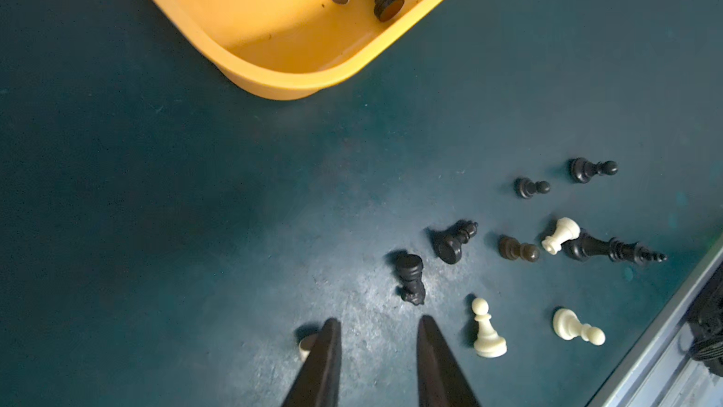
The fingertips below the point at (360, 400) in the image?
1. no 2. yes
1

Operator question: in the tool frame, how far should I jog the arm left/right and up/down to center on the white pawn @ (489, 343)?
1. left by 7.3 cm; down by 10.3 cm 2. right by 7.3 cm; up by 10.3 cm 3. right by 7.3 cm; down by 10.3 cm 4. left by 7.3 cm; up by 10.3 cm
3

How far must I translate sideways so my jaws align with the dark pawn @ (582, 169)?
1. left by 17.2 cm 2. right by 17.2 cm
2

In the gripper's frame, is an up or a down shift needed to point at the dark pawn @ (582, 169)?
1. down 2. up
1

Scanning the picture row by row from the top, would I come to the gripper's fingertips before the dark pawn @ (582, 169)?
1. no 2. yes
1

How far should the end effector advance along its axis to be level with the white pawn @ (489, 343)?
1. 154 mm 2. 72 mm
2

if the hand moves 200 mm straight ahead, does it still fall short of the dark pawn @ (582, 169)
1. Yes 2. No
2

